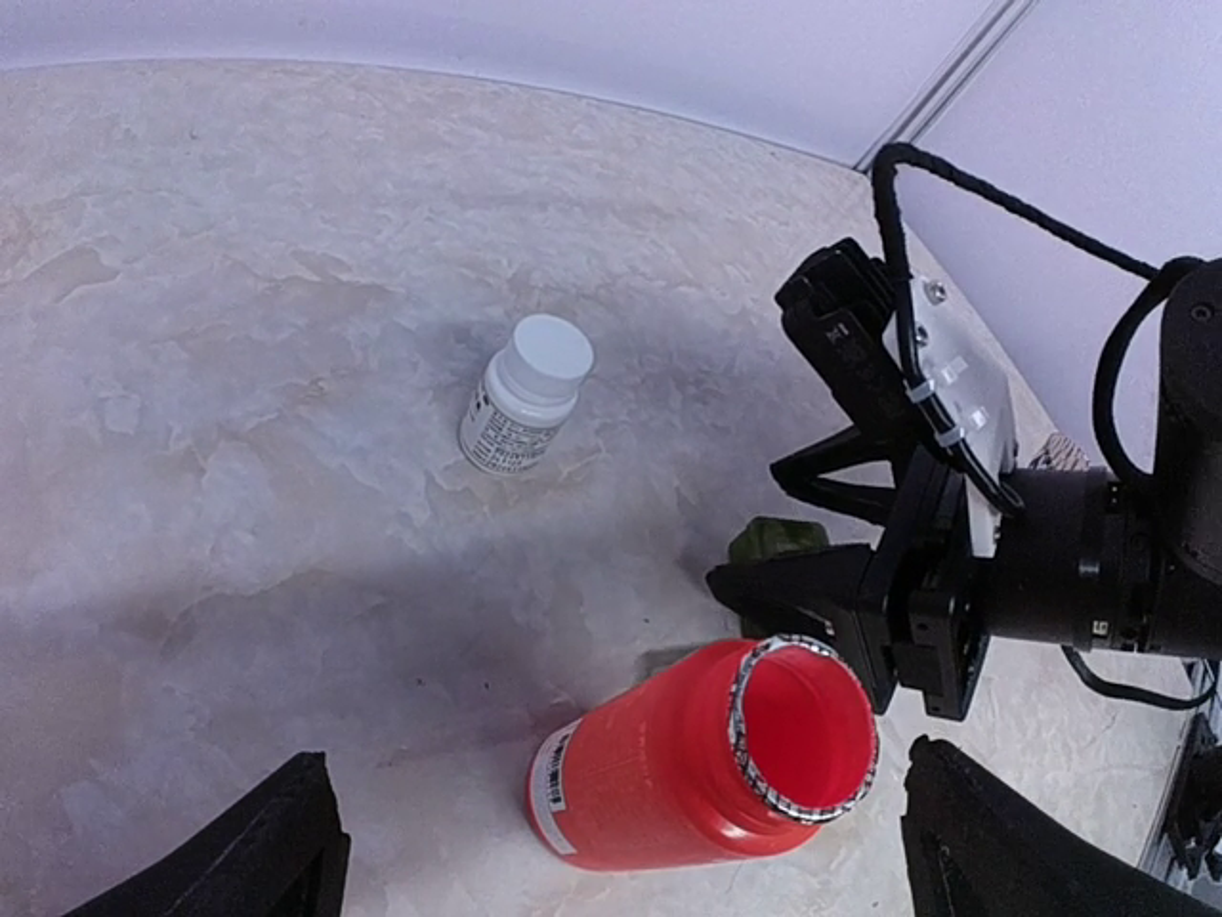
From the viewpoint of someone standing in front of the camera but facing toward the lens, on which side, right or left, does the red bottle seen at (728, 740) sit relative to the small white bottle seen at (524, 400)?
[1] right
[2] left
2
Compared with the small white bottle seen at (524, 400), which side edge of the frame is the red bottle seen at (728, 740) closer to, left or right?
[1] right
[2] left
1
Treating the picture as a map oriented with south at the top, which is further south: the red bottle seen at (728, 740) or the small white bottle seen at (524, 400)?
[1] the small white bottle
[2] the red bottle
1
